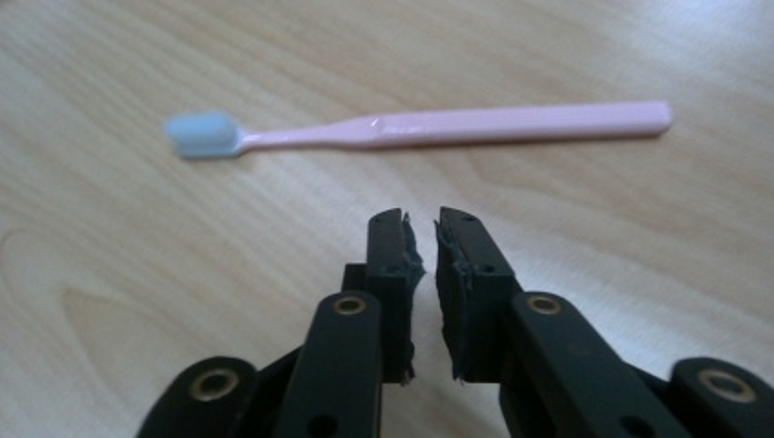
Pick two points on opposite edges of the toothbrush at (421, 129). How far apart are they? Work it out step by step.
Physical size ≈ 18.6 cm
Edge pixels: (168, 136), (668, 124)
Apparent size = √((668 - 168)² + (136 - 124)²) = 500 px
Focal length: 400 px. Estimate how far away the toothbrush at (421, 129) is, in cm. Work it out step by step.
Depth = focal length · physical size / apparent size = 400 · 18.6 / 500 = 14.9 cm
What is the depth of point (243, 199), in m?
0.152
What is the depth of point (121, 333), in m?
0.137
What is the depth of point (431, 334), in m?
0.126
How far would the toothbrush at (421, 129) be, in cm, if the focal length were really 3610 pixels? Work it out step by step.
Depth = focal length · physical size / apparent size = 3610 · 18.6 / 500 = 134.3 cm
